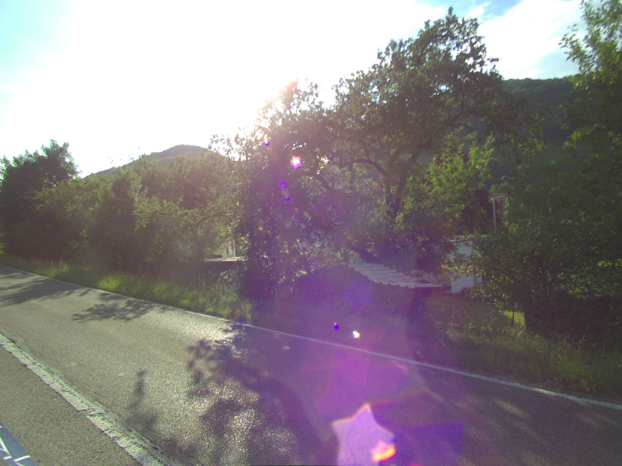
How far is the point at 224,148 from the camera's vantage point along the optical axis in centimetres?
1167

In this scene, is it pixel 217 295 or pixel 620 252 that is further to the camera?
pixel 217 295

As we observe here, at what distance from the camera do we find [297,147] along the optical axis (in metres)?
9.26

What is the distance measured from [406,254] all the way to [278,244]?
3305 millimetres

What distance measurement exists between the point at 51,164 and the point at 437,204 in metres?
30.0

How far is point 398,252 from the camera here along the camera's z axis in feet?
35.5

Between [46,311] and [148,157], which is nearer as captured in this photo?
[46,311]

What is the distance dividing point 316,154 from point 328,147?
7.70 ft

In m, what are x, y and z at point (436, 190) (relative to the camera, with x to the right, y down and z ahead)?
(4.02, -1.31, 12.56)

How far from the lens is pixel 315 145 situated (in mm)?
9066

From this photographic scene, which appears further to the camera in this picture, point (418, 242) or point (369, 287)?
point (418, 242)

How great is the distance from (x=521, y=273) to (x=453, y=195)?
5060mm

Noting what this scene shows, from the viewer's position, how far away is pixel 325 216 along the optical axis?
882 centimetres

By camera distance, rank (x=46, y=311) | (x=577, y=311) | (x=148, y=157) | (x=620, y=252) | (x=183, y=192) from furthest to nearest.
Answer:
(x=148, y=157), (x=183, y=192), (x=46, y=311), (x=577, y=311), (x=620, y=252)

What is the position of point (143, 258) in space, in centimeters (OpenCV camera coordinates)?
(-691, 103, 1581)

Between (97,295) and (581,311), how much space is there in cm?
1043

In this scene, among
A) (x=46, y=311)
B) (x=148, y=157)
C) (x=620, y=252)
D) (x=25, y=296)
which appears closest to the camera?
(x=620, y=252)

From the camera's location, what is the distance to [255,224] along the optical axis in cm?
898

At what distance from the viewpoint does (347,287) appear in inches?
364

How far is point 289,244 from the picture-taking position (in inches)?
377

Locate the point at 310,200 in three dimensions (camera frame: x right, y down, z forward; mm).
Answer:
(-12, -783, 9682)

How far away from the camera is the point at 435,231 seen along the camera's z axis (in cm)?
1072

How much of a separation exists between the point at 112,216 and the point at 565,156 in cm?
1666
